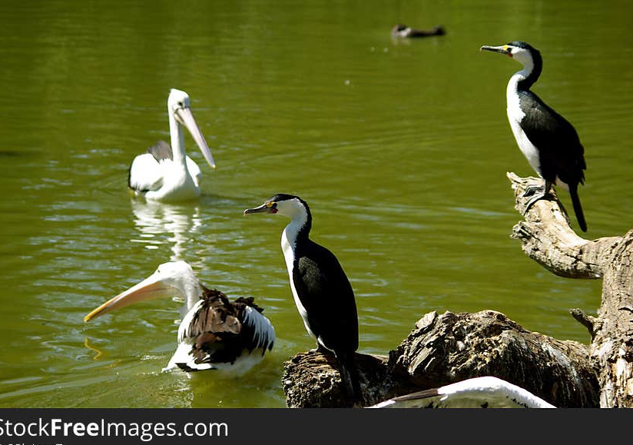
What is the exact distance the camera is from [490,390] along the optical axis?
6678mm

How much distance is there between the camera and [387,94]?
26968 mm

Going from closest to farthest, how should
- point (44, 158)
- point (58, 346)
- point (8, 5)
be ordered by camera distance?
point (58, 346), point (44, 158), point (8, 5)

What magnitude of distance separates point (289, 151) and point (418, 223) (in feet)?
16.0

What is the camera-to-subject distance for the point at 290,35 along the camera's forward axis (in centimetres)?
3741

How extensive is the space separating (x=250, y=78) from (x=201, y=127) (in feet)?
19.8

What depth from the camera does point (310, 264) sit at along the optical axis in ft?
29.1

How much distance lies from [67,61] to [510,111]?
2033 cm

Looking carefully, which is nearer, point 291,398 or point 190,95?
point 291,398

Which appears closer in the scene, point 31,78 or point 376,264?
point 376,264

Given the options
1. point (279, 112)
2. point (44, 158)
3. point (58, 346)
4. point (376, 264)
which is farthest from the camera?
point (279, 112)

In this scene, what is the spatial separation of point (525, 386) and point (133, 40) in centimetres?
2880

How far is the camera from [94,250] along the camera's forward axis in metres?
15.3

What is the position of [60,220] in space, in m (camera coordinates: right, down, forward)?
(-2.15, -0.02, 16.77)

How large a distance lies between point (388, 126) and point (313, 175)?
405 cm

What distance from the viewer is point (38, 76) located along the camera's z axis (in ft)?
95.2

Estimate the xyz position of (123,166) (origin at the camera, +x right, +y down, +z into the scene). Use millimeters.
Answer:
(-1975, -573, 20412)

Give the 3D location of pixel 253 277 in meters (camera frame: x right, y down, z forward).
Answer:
(-0.44, 0.38, 14.03)

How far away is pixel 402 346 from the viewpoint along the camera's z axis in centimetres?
769

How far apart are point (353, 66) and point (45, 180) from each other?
13.0 m

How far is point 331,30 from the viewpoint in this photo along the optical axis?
39503mm

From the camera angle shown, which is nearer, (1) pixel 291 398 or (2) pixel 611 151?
(1) pixel 291 398
